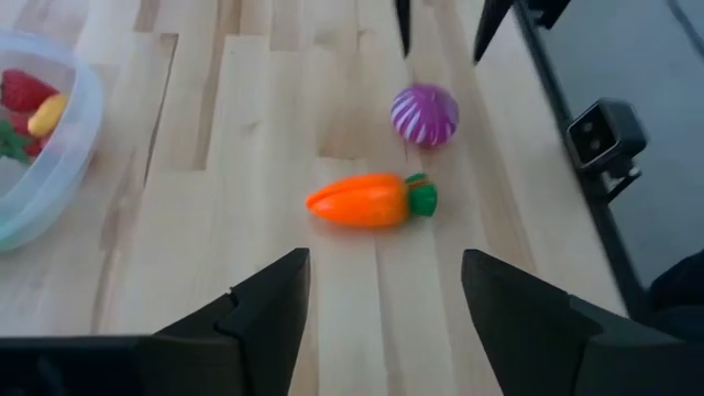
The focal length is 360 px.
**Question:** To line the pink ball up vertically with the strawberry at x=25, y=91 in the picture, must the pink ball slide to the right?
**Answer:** no

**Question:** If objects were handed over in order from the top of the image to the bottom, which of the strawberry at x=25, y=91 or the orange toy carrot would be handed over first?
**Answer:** the strawberry

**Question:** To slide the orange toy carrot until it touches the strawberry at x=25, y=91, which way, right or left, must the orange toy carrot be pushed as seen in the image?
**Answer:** left

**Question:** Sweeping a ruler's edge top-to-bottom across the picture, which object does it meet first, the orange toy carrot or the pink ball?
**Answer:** the pink ball

